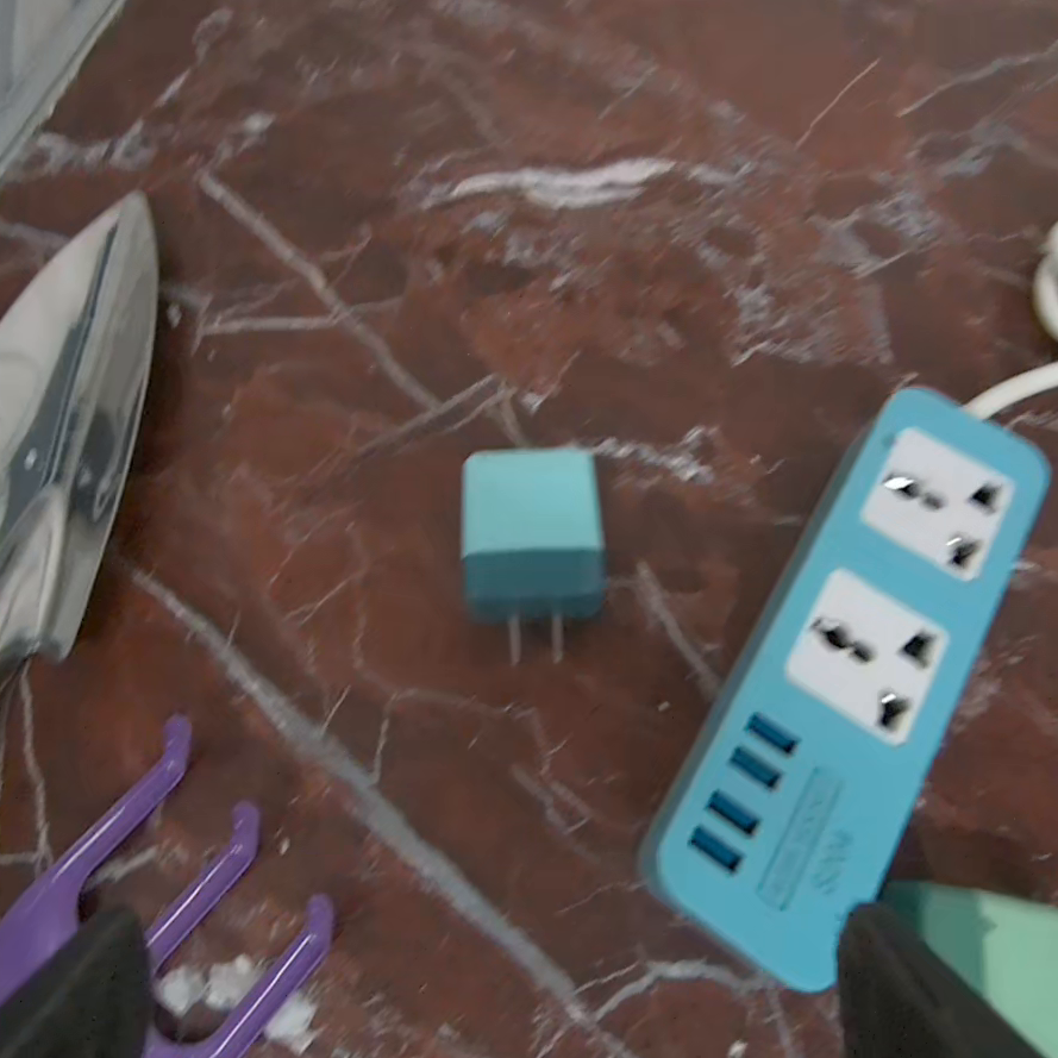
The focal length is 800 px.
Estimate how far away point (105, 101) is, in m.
0.341
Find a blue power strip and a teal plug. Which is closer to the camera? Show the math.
Blue power strip: pixel (794, 796), depth: about 20.4 cm
Teal plug: pixel (532, 489), depth: about 24.2 cm
Compare the depths: 20.4 < 24.2
Closer: blue power strip
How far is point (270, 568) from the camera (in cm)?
26.3
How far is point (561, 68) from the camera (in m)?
0.342
